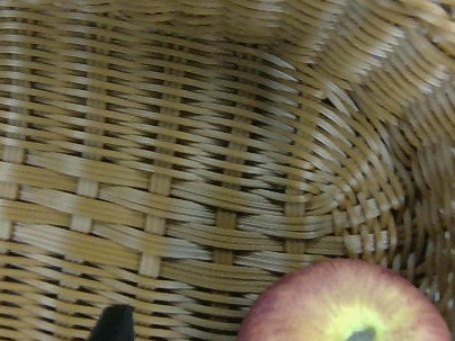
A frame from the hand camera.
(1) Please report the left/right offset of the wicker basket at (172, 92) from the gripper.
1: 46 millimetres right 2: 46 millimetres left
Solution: 2
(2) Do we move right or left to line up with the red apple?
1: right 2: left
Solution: 1
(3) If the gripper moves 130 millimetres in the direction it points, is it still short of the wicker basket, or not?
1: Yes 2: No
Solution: 2
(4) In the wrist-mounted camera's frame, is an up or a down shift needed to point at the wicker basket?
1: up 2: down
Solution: 1
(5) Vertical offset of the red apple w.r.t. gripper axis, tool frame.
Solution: 13 millimetres down
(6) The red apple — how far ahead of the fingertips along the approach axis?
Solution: 16 millimetres
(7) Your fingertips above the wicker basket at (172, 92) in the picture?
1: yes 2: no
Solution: 2
